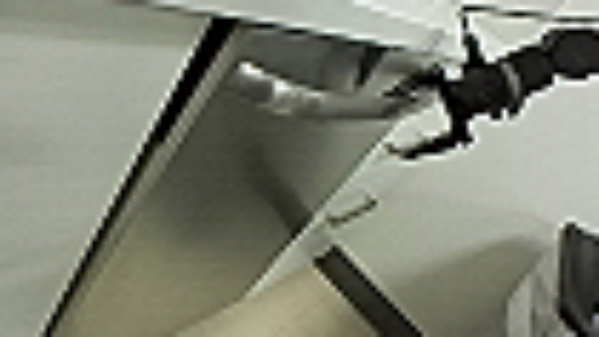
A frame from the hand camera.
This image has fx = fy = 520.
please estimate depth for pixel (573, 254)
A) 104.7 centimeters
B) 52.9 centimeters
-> A)
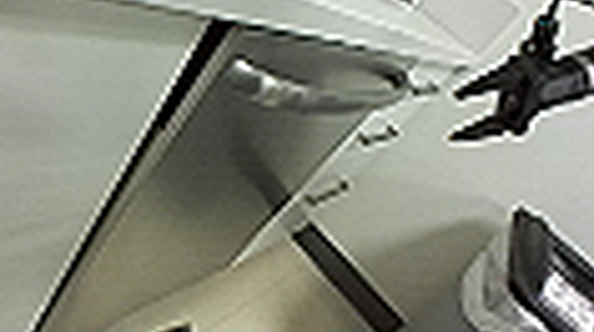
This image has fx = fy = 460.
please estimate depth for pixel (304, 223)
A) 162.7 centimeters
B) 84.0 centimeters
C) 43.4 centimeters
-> A)
